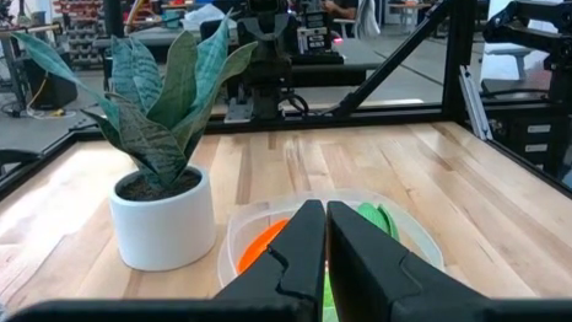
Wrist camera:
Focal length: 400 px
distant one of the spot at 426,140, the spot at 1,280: The spot at 426,140.
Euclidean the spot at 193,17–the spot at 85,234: 0.898 m.
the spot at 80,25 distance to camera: 4.079 m.
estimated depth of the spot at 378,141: 0.653 m.
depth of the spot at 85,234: 0.447 m.
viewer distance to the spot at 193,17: 1.182 m.
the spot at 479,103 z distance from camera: 0.669 m.
